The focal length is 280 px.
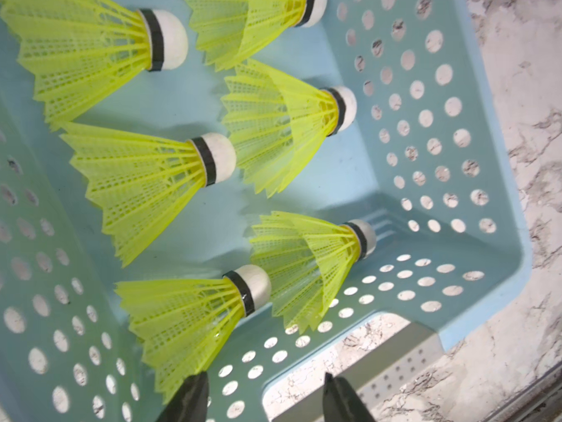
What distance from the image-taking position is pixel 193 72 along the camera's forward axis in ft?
0.56

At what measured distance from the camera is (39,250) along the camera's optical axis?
4.36 inches

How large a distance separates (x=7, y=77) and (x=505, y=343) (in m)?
0.40

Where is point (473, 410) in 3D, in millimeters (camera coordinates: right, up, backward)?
(166, -162, -243)

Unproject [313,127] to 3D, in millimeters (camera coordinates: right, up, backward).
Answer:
(17, 43, -159)

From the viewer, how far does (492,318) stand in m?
0.25

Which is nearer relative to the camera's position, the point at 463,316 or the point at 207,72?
the point at 463,316

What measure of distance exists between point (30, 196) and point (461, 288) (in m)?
0.21

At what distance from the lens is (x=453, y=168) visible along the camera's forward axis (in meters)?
0.16

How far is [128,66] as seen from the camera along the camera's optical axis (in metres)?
0.14

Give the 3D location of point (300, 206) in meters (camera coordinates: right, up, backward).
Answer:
(0.013, 0.003, -0.194)

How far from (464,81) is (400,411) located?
0.717ft

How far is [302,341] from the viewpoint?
15.0 cm

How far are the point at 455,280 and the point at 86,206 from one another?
0.20 meters

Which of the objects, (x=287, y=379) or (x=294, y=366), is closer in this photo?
(x=294, y=366)

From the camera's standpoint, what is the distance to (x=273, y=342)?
6.13 inches

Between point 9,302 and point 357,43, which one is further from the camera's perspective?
point 357,43

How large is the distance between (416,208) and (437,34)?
9.3 cm

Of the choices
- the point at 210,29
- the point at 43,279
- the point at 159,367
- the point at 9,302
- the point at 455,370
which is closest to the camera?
the point at 9,302

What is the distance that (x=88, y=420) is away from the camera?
0.09 meters

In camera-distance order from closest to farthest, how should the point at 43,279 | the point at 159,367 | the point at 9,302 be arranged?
the point at 9,302 → the point at 43,279 → the point at 159,367

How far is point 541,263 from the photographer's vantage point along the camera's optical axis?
27.0 cm
